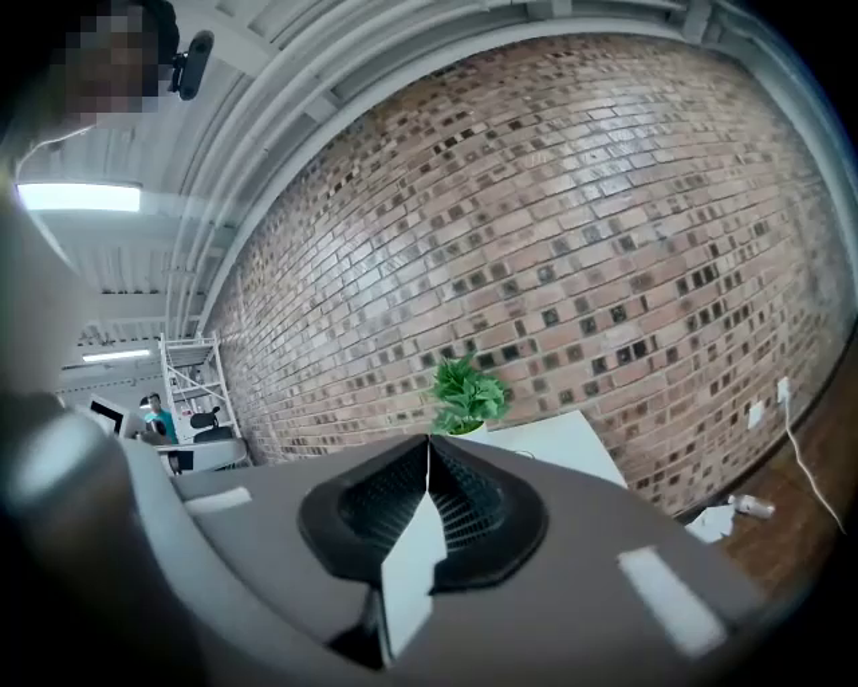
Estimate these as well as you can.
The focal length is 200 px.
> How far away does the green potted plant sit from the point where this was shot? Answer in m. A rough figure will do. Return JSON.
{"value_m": 0.49}
